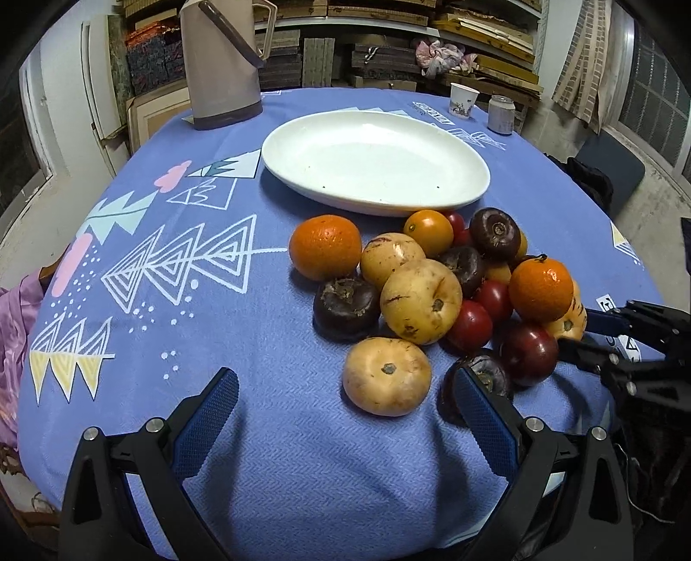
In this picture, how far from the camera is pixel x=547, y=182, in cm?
33.4 cm

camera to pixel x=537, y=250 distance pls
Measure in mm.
223 mm

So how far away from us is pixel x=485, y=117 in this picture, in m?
0.537 m

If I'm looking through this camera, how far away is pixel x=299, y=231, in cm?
16.2 cm

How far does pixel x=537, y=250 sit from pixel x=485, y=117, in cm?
56.9 cm

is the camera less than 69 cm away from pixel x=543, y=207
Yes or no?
Yes

